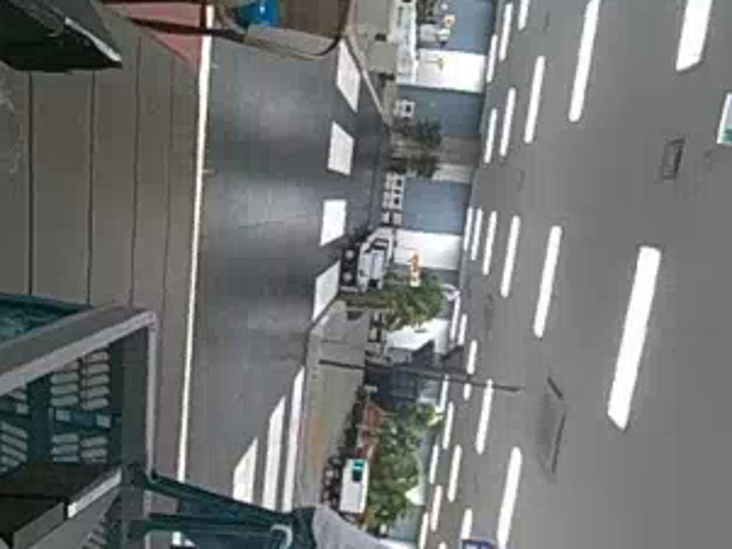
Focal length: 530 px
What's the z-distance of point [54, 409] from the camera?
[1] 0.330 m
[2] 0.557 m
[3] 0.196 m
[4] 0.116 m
1
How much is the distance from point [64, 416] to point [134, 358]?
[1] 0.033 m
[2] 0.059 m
2
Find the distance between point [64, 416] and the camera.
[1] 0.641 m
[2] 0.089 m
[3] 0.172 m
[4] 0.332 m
4
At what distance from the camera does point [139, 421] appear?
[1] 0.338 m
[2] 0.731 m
1
